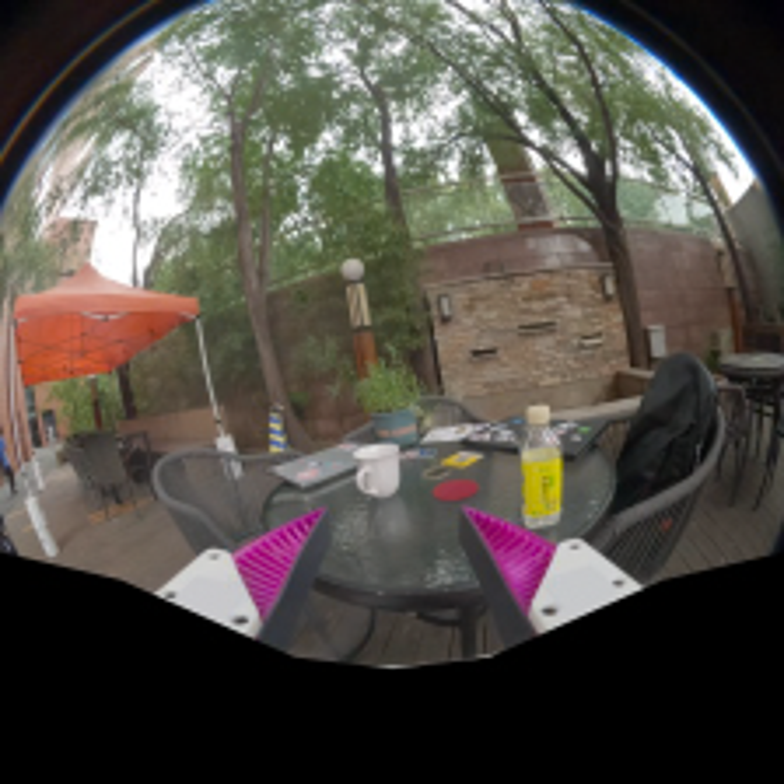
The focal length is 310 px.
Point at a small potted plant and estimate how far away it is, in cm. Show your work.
Position in the image: (390, 393)
Edges: (357, 401), (413, 405)
Size in the image = sqrt((413 - 357)^2 + (405 - 401)^2) = 56 px
True size ≈ 17.4 cm
Distance = focal length * true size / size in the image = 310 * 17.4 / 56 = 96.3 cm
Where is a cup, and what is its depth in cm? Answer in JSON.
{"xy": [379, 463], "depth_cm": 54.7}
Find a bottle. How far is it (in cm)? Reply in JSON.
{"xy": [540, 453], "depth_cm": 37.1}
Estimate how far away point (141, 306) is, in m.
2.24
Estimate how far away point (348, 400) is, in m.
3.34
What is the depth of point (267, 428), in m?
3.45
